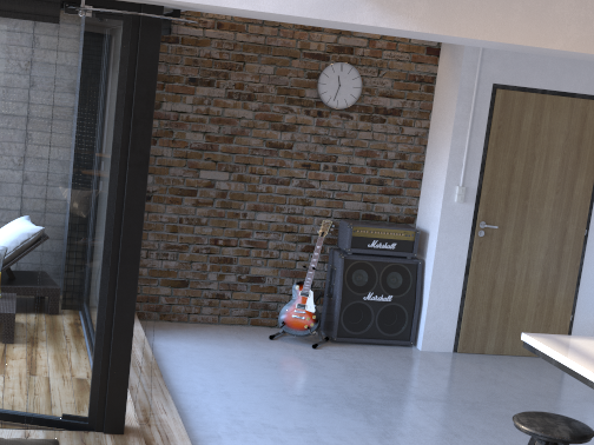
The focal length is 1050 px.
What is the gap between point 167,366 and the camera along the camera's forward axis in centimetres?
698

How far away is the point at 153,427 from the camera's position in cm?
547

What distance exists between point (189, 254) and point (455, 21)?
403 centimetres

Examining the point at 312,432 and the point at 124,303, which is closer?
the point at 124,303

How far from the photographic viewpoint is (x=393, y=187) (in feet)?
27.8

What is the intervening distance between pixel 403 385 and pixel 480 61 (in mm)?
2537

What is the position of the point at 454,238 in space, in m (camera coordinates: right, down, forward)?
(1.22, 0.13, 8.17)

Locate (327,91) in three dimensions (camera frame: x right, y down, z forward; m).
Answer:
(0.23, -1.02, 8.18)

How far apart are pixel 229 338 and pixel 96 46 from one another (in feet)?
11.7

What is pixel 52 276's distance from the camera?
16.3 feet

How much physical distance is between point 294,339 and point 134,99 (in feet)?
12.2

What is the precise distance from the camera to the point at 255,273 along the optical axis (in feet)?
27.2

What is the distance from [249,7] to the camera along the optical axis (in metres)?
4.35

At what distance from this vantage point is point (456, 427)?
6432mm

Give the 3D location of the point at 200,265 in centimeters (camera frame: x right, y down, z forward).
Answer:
(-76, 34, 818)

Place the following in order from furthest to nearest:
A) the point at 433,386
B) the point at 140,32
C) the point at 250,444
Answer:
the point at 433,386
the point at 250,444
the point at 140,32

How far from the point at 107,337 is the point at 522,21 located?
239cm

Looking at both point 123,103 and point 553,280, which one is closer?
point 123,103

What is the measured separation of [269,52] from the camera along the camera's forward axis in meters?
8.05

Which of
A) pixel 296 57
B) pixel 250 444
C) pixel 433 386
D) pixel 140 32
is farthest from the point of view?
pixel 296 57

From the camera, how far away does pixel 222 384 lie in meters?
6.73

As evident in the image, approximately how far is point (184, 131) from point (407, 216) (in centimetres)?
195

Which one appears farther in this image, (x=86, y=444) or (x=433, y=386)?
(x=433, y=386)
